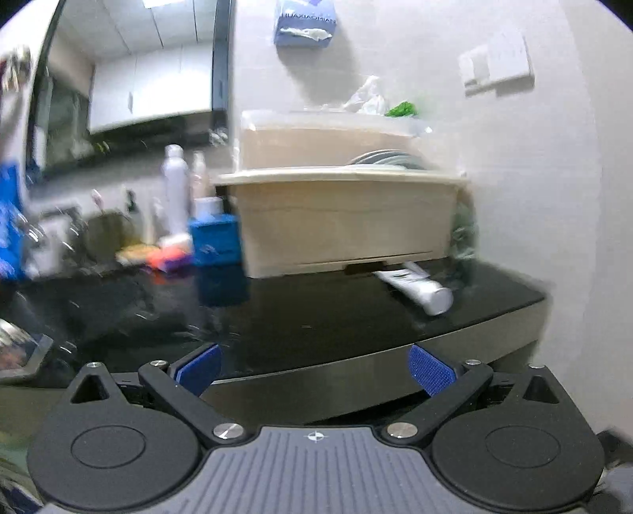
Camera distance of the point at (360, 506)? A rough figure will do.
That's 4 cm.

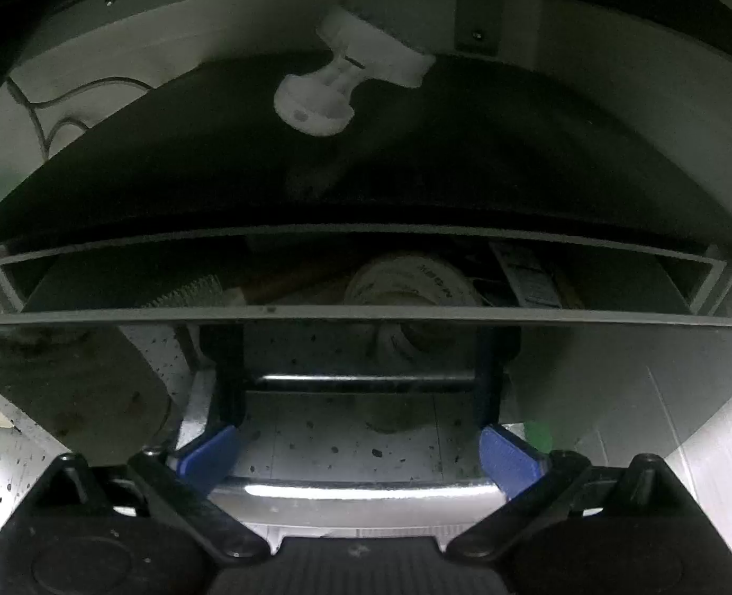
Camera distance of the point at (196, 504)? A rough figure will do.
That's 6 cm.

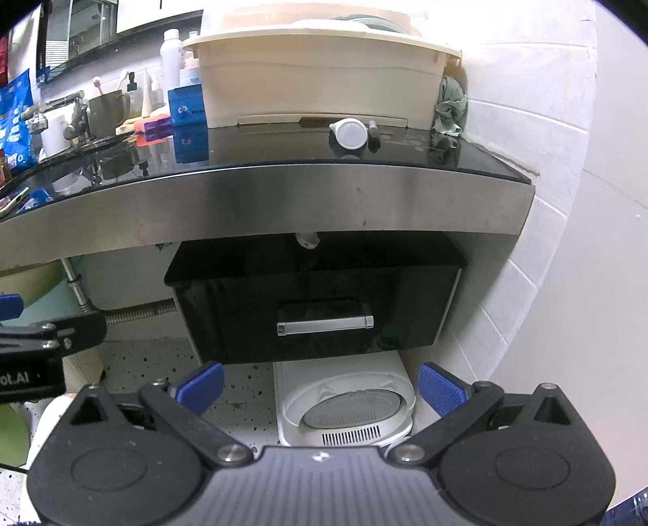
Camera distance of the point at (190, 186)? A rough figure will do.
That's 24 cm.

